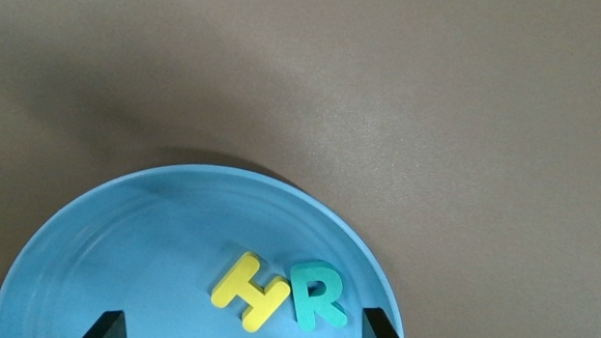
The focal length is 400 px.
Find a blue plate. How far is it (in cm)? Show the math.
Position in the image: (143, 247)
Edges: (1, 290), (391, 290)
Span in pixels = 391 - 1 = 390 px
Actual span ≈ 17.8 cm
Depth = focal length × actual span / span in pixels = 400 × 17.8 / 390 = 18.3 cm
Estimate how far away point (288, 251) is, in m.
0.20
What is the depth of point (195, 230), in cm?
20.1
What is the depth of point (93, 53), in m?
0.19
